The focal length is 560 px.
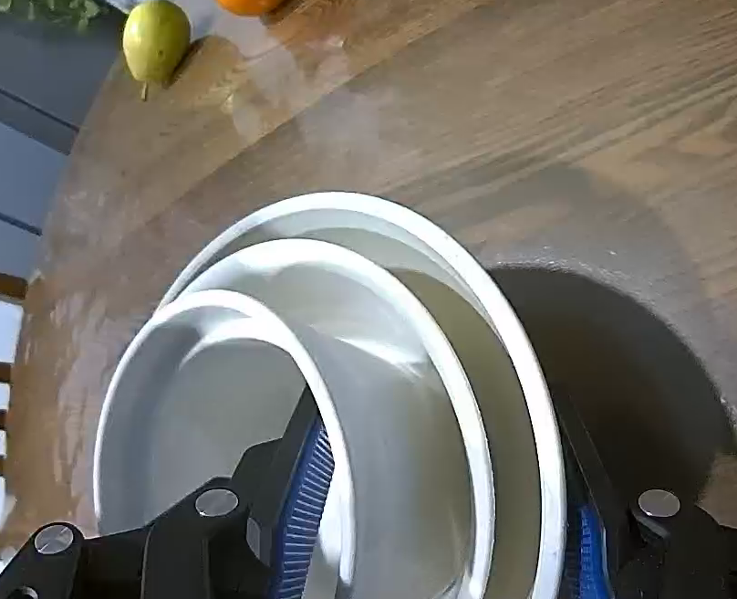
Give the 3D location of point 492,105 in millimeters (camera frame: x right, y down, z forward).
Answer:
(41, -66, 180)

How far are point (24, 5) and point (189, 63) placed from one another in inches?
39.70

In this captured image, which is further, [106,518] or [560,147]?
[560,147]

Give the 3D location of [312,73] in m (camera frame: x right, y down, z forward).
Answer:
(-0.030, -0.111, 0.262)

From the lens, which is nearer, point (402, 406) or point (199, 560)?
point (199, 560)

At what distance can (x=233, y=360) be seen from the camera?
5.21 inches

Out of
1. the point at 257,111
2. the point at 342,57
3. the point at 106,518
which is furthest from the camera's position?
the point at 257,111

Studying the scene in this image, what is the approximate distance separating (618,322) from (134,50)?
0.387m

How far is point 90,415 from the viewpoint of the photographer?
1.091ft

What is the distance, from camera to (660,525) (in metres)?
0.069

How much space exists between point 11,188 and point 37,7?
17.51 inches

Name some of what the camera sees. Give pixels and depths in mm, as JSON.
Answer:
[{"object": "small bowl", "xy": [219, 413], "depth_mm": 142}]

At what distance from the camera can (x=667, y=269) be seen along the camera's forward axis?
127 millimetres

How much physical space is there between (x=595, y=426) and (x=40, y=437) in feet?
1.433

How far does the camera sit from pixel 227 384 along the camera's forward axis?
0.138m

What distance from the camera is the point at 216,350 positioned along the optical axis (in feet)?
0.422

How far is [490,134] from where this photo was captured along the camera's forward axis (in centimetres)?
17.7

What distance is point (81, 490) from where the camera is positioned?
0.322 meters
